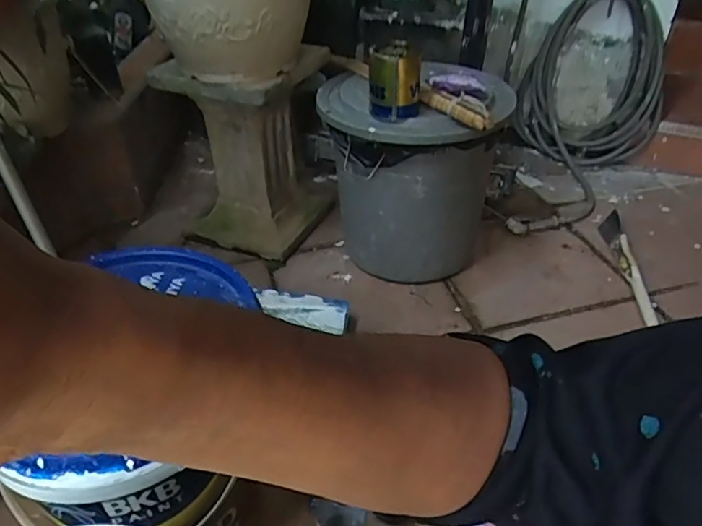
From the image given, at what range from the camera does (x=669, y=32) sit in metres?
1.534

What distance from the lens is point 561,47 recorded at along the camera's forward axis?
1475mm

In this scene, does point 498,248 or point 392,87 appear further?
point 498,248

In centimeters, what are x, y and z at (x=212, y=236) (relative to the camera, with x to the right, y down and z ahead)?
(-35.8, -6.8, 143.0)

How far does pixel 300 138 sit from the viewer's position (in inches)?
62.80

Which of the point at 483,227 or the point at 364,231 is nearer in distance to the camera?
the point at 364,231

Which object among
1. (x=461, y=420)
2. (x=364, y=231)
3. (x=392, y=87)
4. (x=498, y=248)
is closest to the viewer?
(x=461, y=420)

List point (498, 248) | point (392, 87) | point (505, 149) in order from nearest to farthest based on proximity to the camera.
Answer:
point (392, 87) → point (498, 248) → point (505, 149)

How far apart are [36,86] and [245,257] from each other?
564mm

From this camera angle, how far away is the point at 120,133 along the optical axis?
143.3 centimetres

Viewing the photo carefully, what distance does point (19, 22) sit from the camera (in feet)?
3.283

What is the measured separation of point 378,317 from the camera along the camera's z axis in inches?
47.06

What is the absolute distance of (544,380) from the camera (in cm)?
26.9

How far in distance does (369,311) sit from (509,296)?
0.308m

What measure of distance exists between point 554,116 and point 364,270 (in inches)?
30.80

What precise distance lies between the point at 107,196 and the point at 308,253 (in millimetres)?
558

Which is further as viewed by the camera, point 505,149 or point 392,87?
point 505,149

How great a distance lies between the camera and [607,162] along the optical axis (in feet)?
5.151

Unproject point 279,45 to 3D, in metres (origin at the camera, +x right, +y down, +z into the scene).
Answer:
(-0.143, -0.438, 1.112)

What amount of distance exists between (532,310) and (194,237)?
2.793 feet

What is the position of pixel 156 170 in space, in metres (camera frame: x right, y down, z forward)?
(-0.592, -0.282, 1.680)

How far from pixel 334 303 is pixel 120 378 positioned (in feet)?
3.332

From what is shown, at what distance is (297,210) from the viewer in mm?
1404
